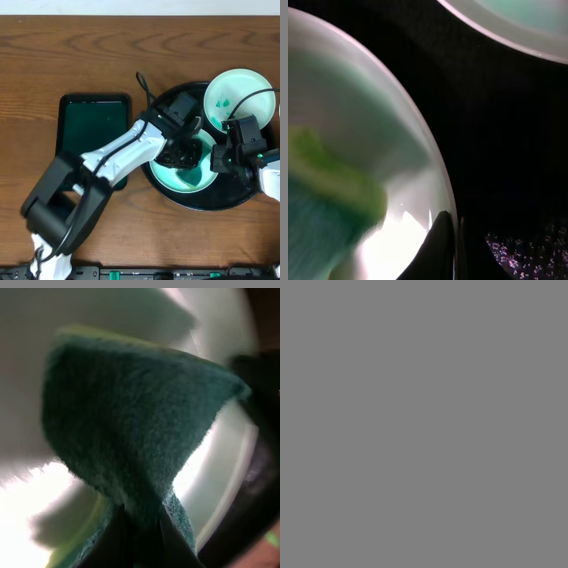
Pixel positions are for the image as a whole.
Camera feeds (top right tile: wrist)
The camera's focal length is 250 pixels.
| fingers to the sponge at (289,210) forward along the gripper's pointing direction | 22 millimetres |
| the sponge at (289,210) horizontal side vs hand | left |
